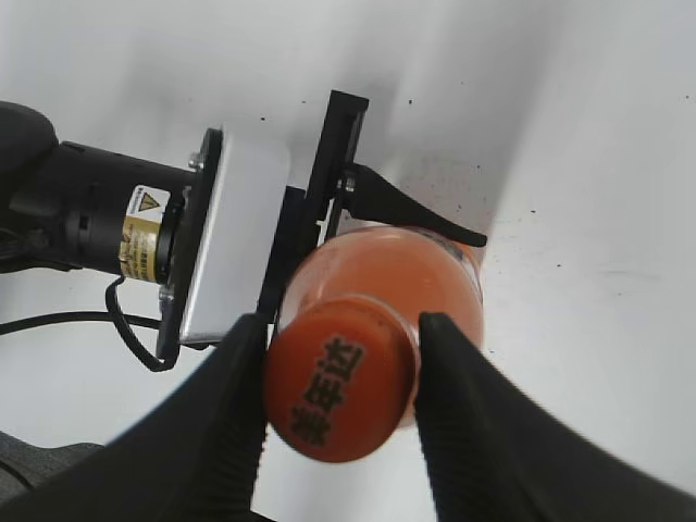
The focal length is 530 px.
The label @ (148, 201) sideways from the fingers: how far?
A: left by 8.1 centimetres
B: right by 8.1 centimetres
A: left by 8.1 centimetres

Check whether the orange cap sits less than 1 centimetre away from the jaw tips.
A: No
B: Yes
A: No

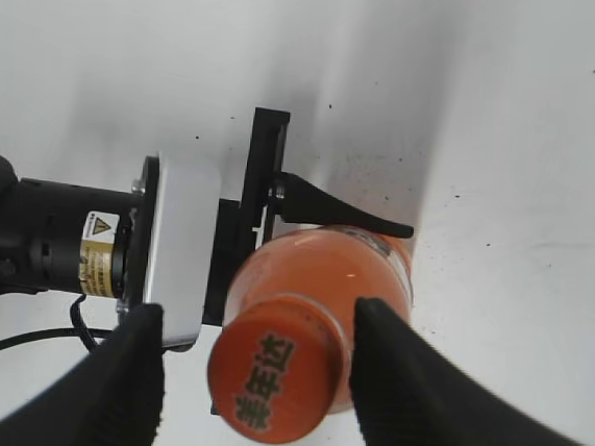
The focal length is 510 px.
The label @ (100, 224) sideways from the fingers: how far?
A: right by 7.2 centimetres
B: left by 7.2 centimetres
B: left by 7.2 centimetres

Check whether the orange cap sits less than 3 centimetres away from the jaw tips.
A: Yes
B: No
A: Yes

